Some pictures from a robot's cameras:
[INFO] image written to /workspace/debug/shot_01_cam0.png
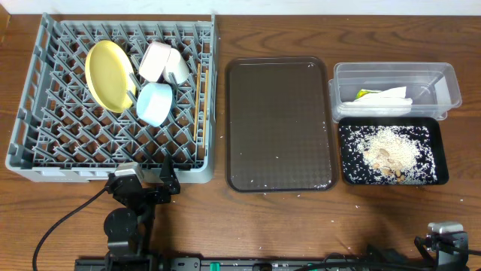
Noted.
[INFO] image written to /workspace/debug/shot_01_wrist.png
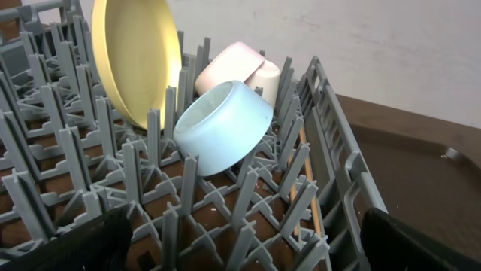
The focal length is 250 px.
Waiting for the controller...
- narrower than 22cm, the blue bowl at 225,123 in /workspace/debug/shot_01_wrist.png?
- yes
